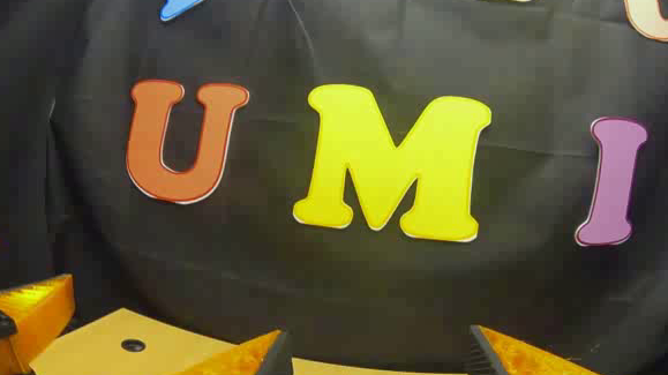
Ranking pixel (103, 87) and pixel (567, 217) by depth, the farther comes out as pixel (103, 87).
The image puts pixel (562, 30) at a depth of 66.7 cm.
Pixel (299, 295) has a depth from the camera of 76.7 cm.
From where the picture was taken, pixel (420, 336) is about 73.5 cm away.
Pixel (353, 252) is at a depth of 74.3 cm.
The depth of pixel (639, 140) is 61.2 cm.
